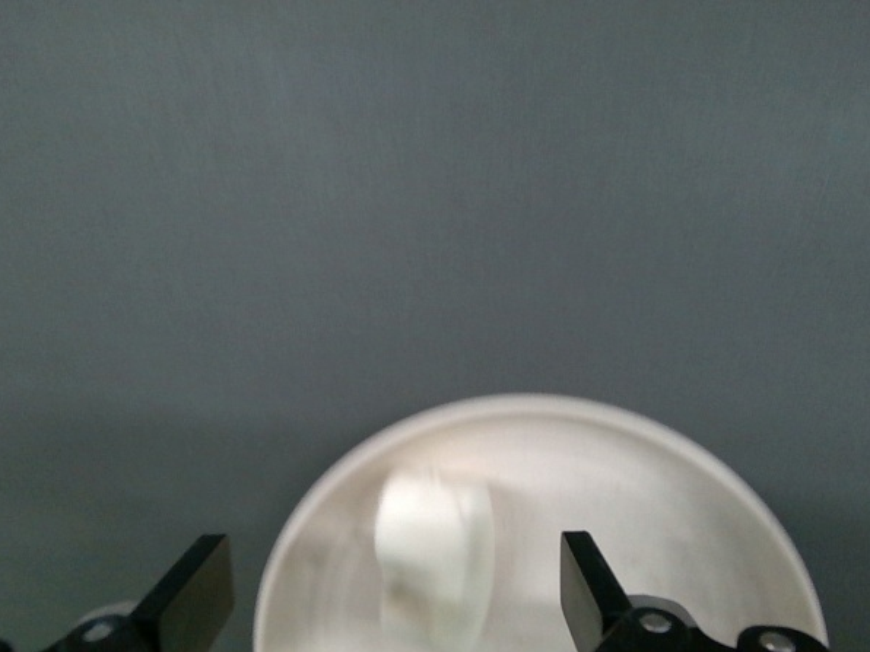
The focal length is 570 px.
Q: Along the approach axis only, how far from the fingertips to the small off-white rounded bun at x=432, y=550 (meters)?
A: Approx. 0.043 m
